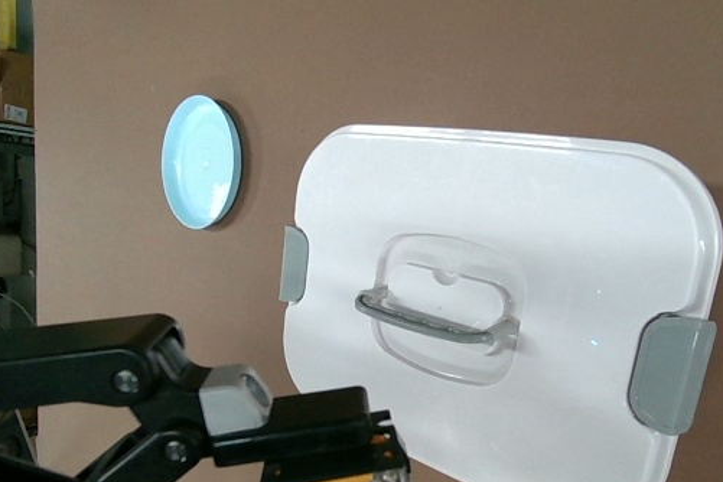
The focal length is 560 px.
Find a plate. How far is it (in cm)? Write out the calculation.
Location: (201, 153)
Edge pixels: (201, 95), (201, 228)
Span in the image = 228 - 95 = 133 px
Physical span: about 18.5 cm
Depth = focal length * physical span / span in the image = 560 * 18.5 / 133 = 77.9 cm
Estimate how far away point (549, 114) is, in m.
0.494
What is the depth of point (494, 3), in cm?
51.7
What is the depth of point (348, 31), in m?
0.628
